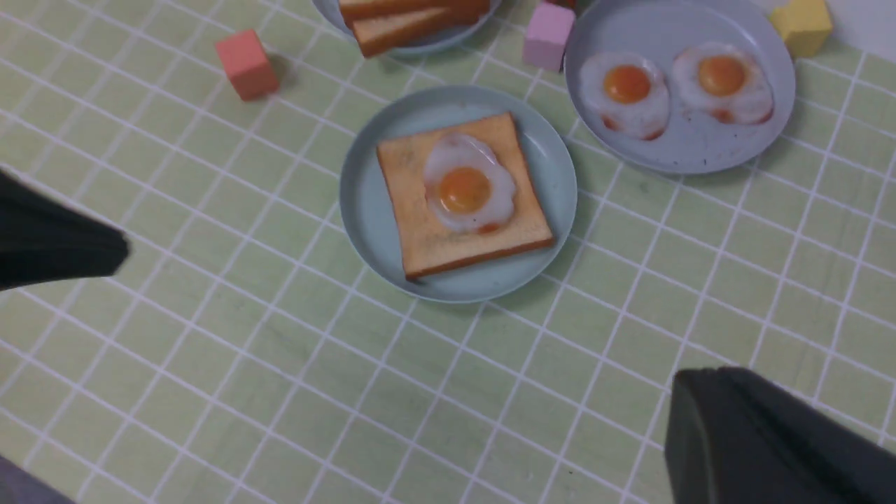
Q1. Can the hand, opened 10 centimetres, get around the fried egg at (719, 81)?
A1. Yes

